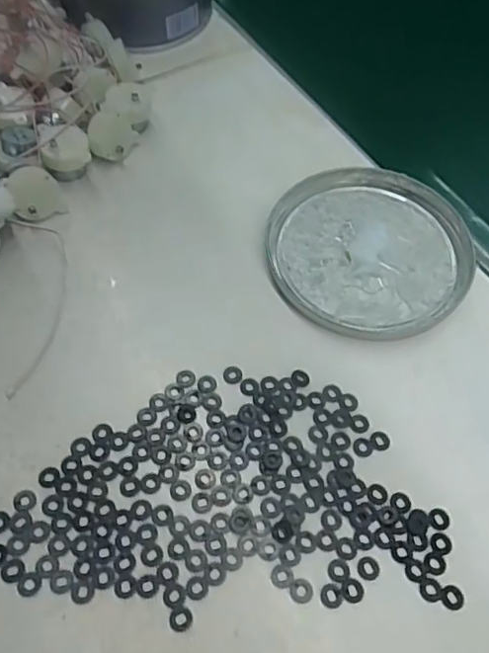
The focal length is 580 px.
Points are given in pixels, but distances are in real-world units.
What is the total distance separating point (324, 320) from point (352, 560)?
136mm

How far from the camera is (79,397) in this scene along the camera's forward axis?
32.2 centimetres

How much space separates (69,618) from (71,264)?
0.204 meters

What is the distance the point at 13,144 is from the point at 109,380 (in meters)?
0.181

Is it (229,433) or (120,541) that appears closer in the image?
(120,541)

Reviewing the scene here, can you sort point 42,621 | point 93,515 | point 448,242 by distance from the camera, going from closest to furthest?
1. point 42,621
2. point 93,515
3. point 448,242

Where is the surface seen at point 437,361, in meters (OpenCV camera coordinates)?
(0.113, 0.020, 0.342)

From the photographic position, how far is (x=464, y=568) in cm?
28.3

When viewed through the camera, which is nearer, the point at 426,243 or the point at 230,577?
the point at 230,577

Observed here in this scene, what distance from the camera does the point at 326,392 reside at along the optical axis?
0.328m

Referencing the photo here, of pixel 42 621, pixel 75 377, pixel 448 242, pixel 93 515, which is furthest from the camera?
pixel 448 242

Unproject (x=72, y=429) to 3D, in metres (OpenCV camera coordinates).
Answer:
(-0.091, 0.054, 0.309)

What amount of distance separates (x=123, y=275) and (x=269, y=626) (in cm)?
21.8

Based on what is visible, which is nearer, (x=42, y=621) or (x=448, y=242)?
(x=42, y=621)

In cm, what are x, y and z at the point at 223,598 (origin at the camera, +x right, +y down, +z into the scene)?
(-1.0, 12.6, 27.2)

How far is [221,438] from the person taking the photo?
0.310 m

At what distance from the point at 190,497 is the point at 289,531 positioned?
5.3 cm

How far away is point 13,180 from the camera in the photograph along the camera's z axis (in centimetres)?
36.6

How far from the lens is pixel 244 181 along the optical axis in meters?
0.405

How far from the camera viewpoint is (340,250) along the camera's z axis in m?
0.380

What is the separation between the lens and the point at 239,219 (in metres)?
0.387

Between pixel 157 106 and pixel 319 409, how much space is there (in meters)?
0.273

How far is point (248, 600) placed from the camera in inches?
10.71
